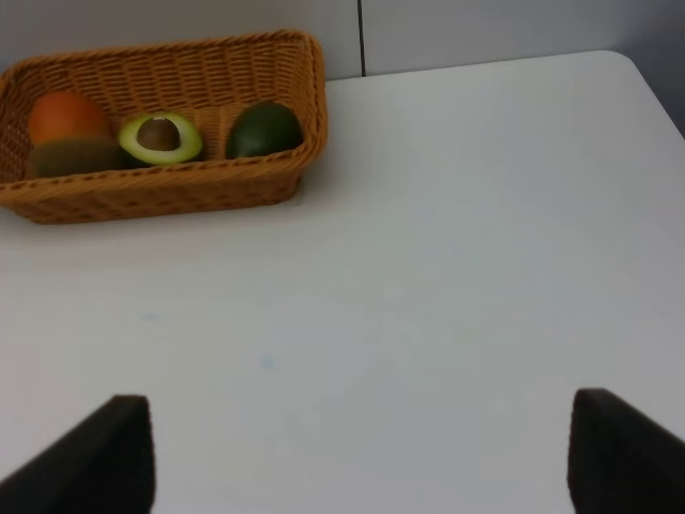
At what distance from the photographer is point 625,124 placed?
22.02 inches

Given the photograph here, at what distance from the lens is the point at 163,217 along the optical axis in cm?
53.2

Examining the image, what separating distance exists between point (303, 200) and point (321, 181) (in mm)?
26

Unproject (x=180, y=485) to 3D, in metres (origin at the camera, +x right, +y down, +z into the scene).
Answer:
(-0.095, 0.134, 0.388)

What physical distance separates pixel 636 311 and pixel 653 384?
56 mm

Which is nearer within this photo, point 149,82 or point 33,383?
point 33,383

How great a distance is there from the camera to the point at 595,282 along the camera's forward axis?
45.7cm

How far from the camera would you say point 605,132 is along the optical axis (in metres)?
0.556

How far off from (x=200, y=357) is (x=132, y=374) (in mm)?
46

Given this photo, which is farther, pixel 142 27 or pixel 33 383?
pixel 142 27

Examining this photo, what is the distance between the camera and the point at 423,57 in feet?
2.049

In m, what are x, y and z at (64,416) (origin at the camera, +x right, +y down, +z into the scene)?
(-0.179, 0.101, 0.424)

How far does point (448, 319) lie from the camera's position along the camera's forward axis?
1.468ft

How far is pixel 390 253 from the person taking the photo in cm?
48.9

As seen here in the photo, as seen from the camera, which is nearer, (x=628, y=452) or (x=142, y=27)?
(x=628, y=452)

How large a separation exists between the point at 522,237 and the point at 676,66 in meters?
0.313

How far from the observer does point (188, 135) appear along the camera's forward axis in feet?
1.770
